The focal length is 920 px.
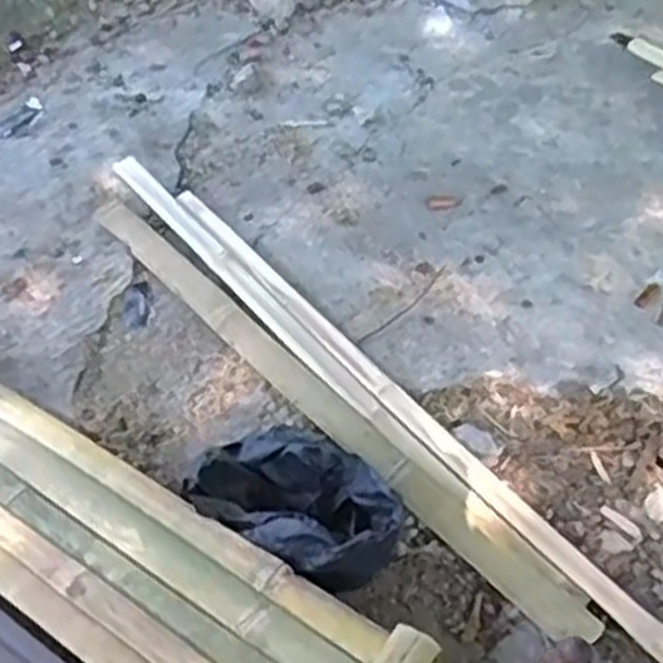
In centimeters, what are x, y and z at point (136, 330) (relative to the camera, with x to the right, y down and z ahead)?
(-22.3, -0.1, 106.6)

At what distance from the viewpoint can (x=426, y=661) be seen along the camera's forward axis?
65.8 cm

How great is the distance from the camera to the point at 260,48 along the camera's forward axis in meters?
1.460

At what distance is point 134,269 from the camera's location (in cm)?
112.7

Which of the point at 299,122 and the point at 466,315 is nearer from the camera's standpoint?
the point at 466,315

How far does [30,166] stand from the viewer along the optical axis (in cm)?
128.9

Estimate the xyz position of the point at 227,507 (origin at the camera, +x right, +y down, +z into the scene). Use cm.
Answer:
(-8.8, 15.1, 79.2)

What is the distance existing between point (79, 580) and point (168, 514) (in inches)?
3.48

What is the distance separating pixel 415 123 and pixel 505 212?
23.4 cm

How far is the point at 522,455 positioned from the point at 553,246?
31.0cm

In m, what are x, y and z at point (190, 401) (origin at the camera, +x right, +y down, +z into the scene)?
(-0.149, 0.074, 0.980)

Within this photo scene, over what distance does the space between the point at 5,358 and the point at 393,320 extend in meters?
0.435

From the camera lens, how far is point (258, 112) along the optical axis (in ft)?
4.427

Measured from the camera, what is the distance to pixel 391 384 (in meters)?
0.940

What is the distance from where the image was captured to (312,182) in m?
1.218

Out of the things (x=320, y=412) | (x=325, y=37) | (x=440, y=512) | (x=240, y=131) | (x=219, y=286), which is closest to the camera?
(x=440, y=512)

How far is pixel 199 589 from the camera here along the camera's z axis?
0.739 metres

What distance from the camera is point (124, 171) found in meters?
1.217

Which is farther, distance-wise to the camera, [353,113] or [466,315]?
[353,113]

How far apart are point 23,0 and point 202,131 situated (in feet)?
1.463

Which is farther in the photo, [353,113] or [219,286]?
[353,113]

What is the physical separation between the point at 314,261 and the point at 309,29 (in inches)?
23.16

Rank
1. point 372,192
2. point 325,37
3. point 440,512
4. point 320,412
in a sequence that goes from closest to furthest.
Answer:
1. point 440,512
2. point 320,412
3. point 372,192
4. point 325,37
